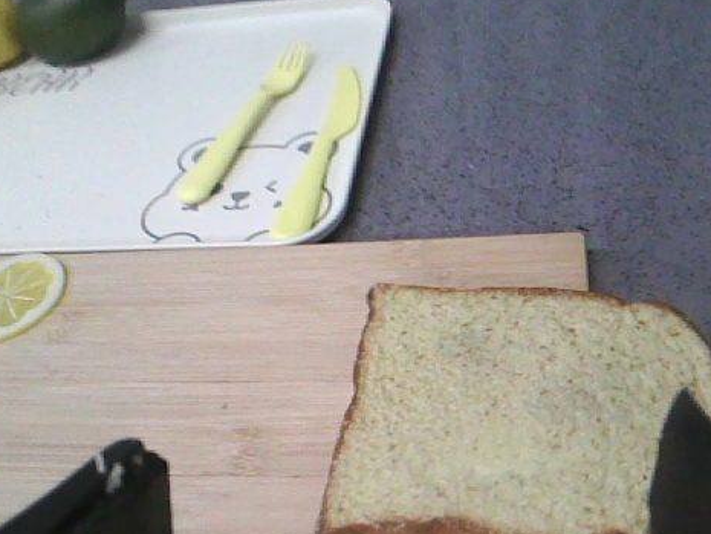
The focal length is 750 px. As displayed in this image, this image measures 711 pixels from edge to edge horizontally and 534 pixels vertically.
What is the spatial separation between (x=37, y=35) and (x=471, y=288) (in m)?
0.399

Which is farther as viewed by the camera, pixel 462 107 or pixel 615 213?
pixel 462 107

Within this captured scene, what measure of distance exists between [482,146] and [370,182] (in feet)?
0.227

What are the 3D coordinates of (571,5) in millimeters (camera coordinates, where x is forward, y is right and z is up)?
(527, 151, 183)

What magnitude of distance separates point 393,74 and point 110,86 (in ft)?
0.690

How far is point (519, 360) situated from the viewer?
0.988 feet

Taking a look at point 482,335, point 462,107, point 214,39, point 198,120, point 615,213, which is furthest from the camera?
point 214,39

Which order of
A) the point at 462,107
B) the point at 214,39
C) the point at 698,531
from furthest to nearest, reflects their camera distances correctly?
the point at 214,39 → the point at 462,107 → the point at 698,531

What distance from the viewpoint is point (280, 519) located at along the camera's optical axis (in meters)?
0.295

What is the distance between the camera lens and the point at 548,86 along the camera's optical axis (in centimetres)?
46.8

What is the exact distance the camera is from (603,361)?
29.2 cm

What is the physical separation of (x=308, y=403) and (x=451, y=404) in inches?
2.67

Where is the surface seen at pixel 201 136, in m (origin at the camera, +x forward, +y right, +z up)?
(0.498, -0.100, 0.084)

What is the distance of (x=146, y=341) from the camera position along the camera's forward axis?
14.55 inches

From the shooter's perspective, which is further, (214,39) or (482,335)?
(214,39)

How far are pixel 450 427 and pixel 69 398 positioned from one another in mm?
182

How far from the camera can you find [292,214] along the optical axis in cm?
41.8

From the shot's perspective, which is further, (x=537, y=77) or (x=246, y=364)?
(x=537, y=77)

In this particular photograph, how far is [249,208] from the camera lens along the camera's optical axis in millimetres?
440

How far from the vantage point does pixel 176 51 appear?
1.900 feet

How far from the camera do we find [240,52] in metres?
0.559

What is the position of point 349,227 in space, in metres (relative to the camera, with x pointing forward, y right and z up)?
(0.417, -0.003, 0.022)

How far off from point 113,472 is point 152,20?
1.873 feet
